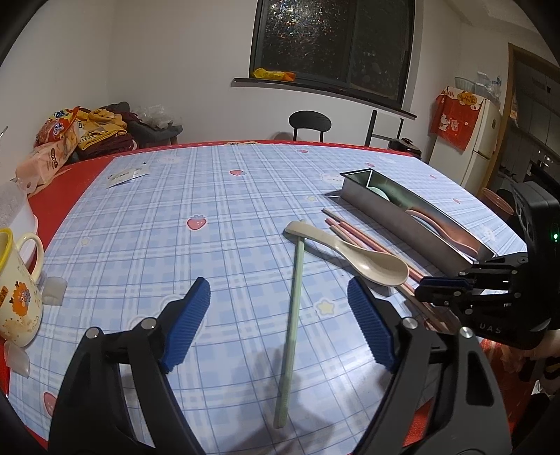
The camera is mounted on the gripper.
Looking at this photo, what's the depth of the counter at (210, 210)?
27.6 centimeters
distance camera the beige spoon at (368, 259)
21.7 centimeters
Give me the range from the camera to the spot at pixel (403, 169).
54.7 centimeters
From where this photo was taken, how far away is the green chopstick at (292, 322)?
16.2 centimeters
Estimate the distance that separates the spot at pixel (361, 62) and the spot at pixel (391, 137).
68.4 centimeters
